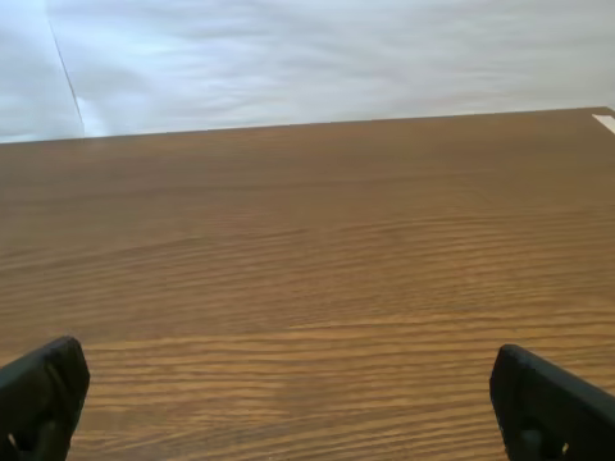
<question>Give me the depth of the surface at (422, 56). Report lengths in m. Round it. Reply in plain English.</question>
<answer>Looking through the camera, the surface at (422, 56) is about 0.60 metres away.</answer>
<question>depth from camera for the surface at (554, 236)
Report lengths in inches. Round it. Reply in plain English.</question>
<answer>From where the picture was taken, the surface at (554, 236) is about 16 inches away.</answer>
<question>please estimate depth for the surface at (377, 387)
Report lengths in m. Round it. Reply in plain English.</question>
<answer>The surface at (377, 387) lies at roughly 0.28 metres from the camera.</answer>
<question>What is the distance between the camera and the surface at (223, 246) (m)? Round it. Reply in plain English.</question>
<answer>From where the picture was taken, the surface at (223, 246) is about 0.40 metres away.</answer>
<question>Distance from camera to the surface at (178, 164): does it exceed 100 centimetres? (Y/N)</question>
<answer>N</answer>
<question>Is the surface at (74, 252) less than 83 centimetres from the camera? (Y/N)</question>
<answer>Y</answer>
